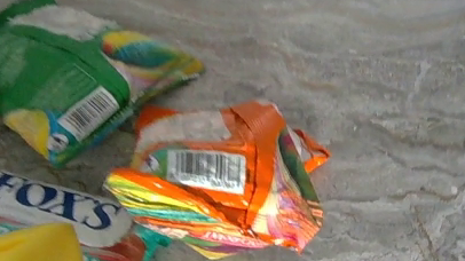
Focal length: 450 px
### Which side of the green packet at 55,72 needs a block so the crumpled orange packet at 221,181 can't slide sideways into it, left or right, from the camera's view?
right

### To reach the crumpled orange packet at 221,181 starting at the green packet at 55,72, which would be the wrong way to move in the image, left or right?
left

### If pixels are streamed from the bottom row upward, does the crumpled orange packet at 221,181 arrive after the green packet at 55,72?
no

